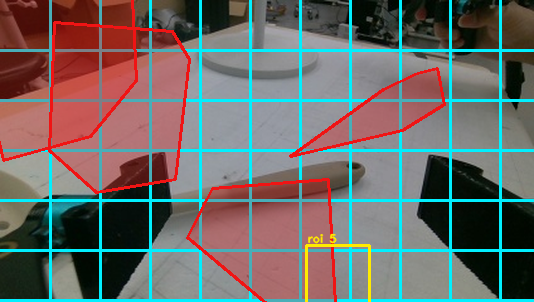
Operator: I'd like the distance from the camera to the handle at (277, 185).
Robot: about 204 millimetres
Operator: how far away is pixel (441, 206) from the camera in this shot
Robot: about 85 millimetres
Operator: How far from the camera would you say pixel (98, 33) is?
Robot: about 1813 millimetres
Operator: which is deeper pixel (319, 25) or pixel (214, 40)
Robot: pixel (319, 25)
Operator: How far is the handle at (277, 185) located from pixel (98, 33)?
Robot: about 2126 millimetres
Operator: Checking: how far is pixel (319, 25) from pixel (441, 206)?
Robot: about 3934 millimetres
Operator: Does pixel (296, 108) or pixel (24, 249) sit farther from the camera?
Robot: pixel (296, 108)
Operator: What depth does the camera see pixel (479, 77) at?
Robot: about 475 millimetres
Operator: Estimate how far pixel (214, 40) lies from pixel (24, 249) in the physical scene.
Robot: about 511 millimetres
